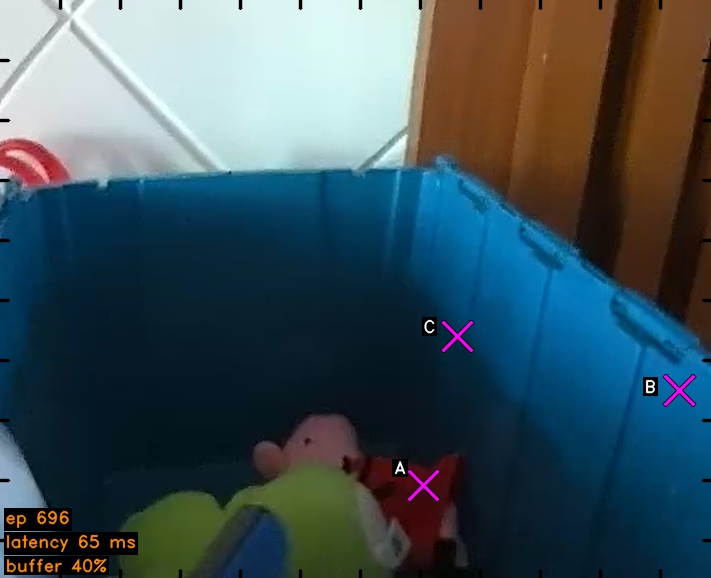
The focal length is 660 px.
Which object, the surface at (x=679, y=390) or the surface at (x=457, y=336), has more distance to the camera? the surface at (x=457, y=336)
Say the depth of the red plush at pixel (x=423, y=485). 49.0 cm
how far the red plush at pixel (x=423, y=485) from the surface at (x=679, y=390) 25.3 cm
